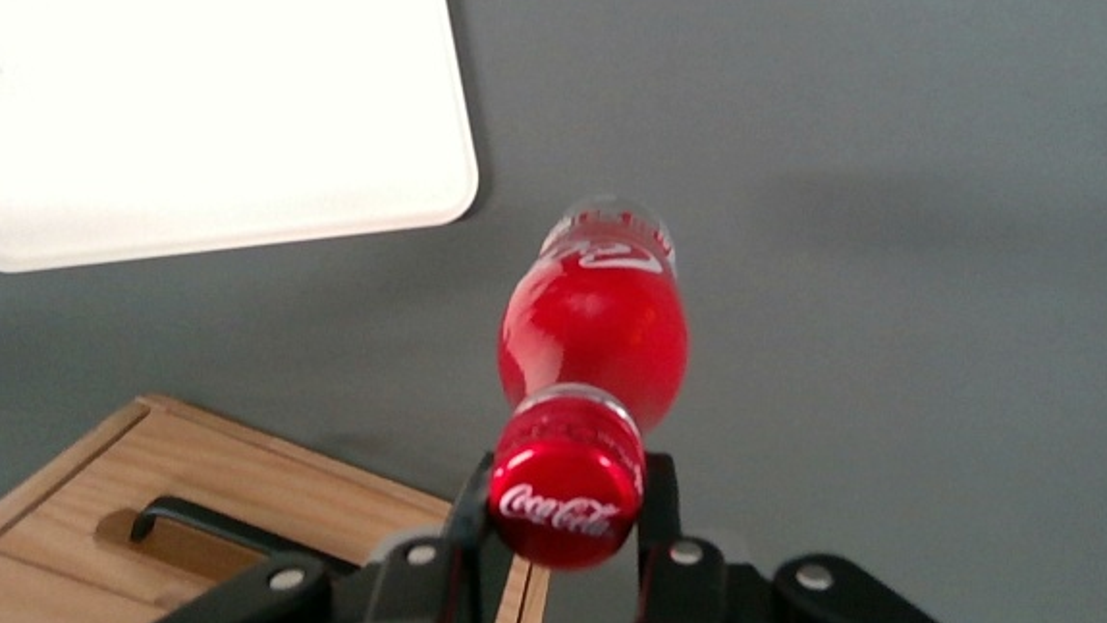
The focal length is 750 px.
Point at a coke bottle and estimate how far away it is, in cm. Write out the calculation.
Location: (594, 328)
Edges: (499, 354), (667, 410)
Apparent size = √((667 − 499)² + (410 − 354)²) = 177 px
True size ≈ 4.5 cm
Distance from the camera = focal length × true size / apparent size = 750 × 4.5 / 177 = 19.1 cm
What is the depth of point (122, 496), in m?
0.469
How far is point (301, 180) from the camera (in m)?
0.503
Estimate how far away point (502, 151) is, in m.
0.493
